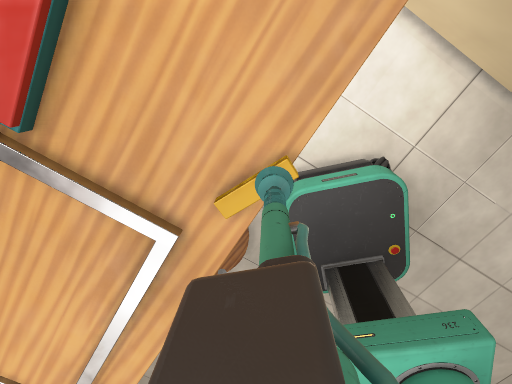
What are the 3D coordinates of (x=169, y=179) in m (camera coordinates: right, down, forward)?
(-0.113, -0.016, 0.355)

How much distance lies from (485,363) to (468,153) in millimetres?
1045

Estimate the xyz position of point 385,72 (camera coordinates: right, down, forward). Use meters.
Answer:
(0.538, -0.496, 1.131)

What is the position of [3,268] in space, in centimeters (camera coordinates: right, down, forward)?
(-39.5, 12.0, 42.6)

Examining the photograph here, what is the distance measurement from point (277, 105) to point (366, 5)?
0.423ft

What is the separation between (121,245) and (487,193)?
1.60m

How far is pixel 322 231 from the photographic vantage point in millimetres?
1137

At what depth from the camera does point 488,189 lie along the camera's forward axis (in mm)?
1305

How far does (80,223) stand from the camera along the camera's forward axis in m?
0.39

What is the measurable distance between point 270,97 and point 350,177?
83.2 cm

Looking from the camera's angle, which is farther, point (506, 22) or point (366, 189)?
point (366, 189)

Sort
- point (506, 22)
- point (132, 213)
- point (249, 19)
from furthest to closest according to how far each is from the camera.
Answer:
point (506, 22) → point (132, 213) → point (249, 19)

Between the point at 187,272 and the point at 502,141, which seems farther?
the point at 502,141

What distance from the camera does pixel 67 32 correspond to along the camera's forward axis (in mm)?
294

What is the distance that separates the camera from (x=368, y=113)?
3.925 feet

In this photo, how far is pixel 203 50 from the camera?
29.5 cm

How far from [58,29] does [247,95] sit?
21.1cm

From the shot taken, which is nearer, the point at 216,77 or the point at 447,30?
the point at 216,77

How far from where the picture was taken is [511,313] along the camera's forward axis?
5.210ft

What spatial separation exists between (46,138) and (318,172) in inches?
39.78

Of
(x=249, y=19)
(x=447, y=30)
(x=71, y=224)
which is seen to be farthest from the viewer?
(x=447, y=30)

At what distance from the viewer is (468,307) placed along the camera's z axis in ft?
5.20

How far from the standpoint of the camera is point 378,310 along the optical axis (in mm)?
935
